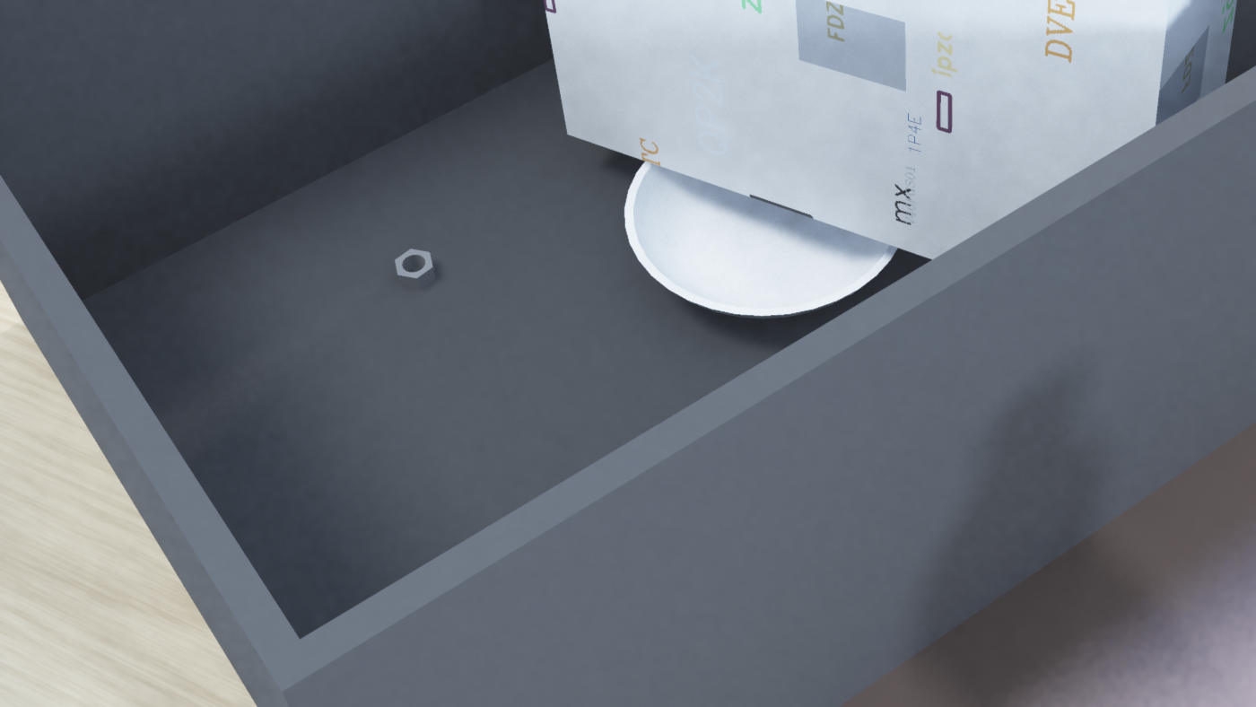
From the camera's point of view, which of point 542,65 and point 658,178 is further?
point 542,65

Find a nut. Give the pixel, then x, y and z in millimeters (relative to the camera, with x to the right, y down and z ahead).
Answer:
(413, 262), at (-78, -33, 643)

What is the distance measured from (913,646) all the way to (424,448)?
0.576 feet

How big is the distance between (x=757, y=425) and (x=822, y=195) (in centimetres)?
21.5

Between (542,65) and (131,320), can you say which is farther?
(542,65)

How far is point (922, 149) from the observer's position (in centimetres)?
55.1

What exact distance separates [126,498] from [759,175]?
9.43 inches

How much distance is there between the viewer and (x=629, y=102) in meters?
0.620

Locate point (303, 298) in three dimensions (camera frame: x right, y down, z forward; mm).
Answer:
(-117, -20, 640)

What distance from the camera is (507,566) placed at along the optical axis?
369mm

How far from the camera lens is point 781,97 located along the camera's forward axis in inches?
22.56

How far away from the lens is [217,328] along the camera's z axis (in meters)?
0.634

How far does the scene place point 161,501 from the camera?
0.391 metres

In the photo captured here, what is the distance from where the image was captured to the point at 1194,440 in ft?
1.813

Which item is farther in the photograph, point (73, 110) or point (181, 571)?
point (73, 110)

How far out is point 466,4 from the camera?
66.4 centimetres

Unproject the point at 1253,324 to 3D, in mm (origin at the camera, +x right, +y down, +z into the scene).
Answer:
(184, -9, 520)

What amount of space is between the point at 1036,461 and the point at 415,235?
0.262m
